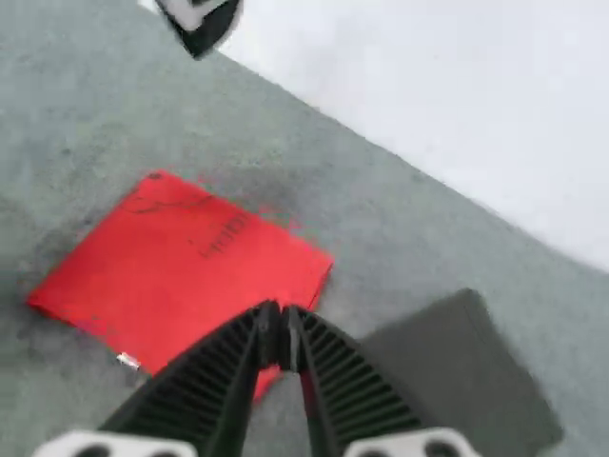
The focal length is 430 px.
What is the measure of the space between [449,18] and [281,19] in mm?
193

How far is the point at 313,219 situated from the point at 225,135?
12.5 centimetres

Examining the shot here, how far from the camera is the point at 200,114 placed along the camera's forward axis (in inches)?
17.24

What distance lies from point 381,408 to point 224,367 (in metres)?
0.037

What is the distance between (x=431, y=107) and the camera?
537 mm

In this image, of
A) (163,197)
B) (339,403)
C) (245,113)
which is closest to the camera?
(339,403)

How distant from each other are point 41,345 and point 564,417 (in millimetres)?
452

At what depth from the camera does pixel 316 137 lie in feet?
1.644

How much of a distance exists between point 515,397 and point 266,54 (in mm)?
467

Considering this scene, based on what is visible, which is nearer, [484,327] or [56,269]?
[56,269]

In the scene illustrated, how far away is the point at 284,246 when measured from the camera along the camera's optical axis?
0.359 meters

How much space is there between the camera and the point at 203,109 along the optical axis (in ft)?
1.460

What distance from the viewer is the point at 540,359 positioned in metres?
0.448

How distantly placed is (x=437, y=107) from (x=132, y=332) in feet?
1.417

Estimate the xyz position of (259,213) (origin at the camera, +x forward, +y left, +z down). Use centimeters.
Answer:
(39.6, 5.1, -1.4)

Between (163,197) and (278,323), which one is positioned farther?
(163,197)

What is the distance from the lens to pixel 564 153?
21.05 inches

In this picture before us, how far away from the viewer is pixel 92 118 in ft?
1.234

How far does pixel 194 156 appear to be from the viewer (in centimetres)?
40.2

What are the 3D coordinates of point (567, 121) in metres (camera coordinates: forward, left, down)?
(0.507, -0.298, -0.127)

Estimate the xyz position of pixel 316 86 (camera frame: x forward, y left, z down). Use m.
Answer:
(0.557, -0.003, -0.186)

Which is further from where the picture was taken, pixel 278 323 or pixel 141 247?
pixel 141 247

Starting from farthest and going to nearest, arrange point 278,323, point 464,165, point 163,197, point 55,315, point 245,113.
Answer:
1. point 464,165
2. point 245,113
3. point 163,197
4. point 55,315
5. point 278,323
